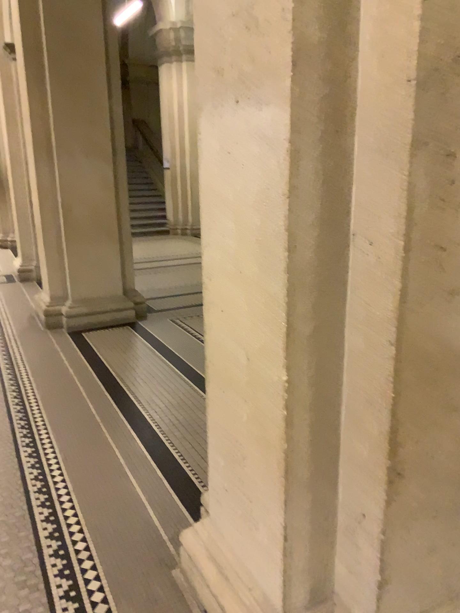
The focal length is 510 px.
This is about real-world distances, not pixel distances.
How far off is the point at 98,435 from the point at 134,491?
63 cm

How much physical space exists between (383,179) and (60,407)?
2.95 m

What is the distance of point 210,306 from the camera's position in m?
1.68

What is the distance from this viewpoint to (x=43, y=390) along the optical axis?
148 inches

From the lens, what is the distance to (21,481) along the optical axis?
267 centimetres

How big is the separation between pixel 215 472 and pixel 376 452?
0.70m

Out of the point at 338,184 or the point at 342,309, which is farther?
the point at 342,309

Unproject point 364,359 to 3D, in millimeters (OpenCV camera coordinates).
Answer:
(346, 152, 1305)

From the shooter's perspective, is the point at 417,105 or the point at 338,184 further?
the point at 338,184

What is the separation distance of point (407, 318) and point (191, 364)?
3178 mm

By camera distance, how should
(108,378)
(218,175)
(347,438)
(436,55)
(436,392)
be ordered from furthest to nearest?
1. (108,378)
2. (218,175)
3. (347,438)
4. (436,392)
5. (436,55)

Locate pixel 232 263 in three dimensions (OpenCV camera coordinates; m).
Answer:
(0.01, -0.11, 1.49)

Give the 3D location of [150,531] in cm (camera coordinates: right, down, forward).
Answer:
(-35, 103, 227)

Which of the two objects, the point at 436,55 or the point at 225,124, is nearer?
the point at 436,55

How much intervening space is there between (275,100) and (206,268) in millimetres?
642

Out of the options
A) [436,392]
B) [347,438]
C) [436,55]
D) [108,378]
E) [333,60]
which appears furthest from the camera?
[108,378]

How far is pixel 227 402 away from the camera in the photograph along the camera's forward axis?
1.65 m

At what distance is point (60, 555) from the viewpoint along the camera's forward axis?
2.14 metres

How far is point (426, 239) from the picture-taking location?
117cm

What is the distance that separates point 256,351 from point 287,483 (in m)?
0.37

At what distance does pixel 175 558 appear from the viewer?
2104 millimetres

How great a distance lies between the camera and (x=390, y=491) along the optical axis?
4.32 ft

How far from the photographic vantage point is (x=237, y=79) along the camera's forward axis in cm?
132
